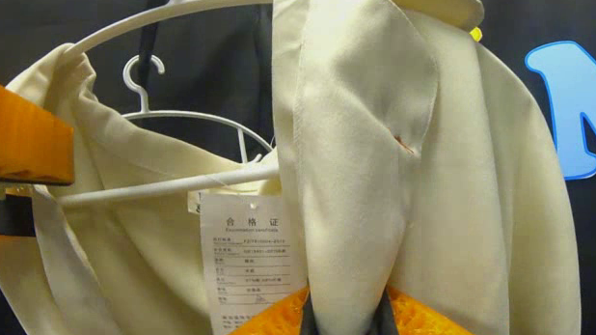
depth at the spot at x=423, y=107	0.128 m.
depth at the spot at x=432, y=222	0.124 m.
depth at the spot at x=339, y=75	0.111 m.
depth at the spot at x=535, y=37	0.427 m.
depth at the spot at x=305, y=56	0.119 m.
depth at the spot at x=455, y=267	0.121 m.
